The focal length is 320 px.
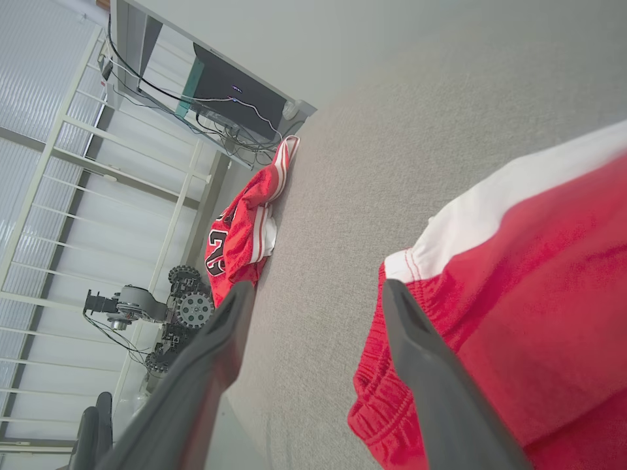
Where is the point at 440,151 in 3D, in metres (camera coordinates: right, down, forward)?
(0.095, -0.062, 0.242)

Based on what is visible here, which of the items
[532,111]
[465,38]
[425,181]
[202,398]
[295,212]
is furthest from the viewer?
[295,212]

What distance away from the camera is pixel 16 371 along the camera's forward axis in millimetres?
1640

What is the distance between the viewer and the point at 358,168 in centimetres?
33.2

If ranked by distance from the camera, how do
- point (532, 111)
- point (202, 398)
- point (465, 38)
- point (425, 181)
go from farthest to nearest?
point (465, 38) > point (425, 181) > point (532, 111) > point (202, 398)

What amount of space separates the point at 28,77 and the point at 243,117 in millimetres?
1306

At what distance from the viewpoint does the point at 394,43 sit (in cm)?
64.0

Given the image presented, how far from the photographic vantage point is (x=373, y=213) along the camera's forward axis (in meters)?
0.280

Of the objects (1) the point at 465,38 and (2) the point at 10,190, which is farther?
(2) the point at 10,190

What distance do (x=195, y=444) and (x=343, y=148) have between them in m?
0.354

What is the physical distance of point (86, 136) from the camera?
6.934 feet

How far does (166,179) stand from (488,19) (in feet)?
7.828

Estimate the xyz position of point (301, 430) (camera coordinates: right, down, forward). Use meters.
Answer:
(-0.010, 0.166, 0.273)

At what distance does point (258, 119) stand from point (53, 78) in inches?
54.08

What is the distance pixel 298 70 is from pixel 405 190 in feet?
2.307

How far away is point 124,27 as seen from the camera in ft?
2.888

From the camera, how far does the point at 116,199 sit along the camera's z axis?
7.223ft

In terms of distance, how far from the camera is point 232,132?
5.615 feet

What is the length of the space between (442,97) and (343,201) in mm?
127

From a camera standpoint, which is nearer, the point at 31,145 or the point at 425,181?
the point at 425,181

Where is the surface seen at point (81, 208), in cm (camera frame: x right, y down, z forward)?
(-148.8, -17.0, 204.2)

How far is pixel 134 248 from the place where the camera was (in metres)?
2.211

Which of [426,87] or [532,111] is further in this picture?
[426,87]
